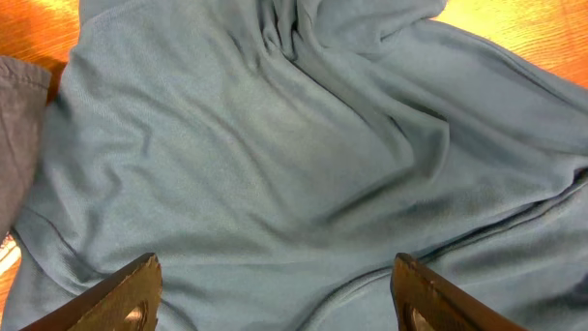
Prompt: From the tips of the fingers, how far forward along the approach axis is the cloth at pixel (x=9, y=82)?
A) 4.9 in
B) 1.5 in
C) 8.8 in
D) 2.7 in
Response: A

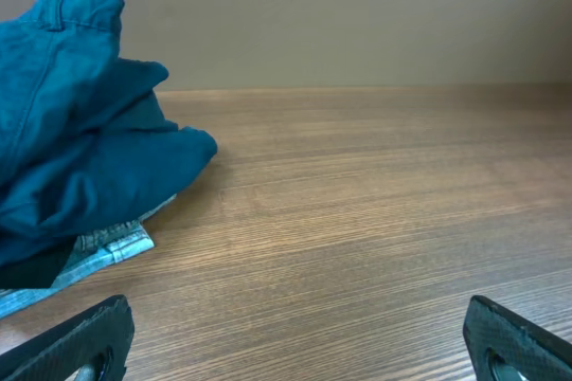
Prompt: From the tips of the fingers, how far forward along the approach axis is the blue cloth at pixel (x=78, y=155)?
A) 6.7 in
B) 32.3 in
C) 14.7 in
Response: A

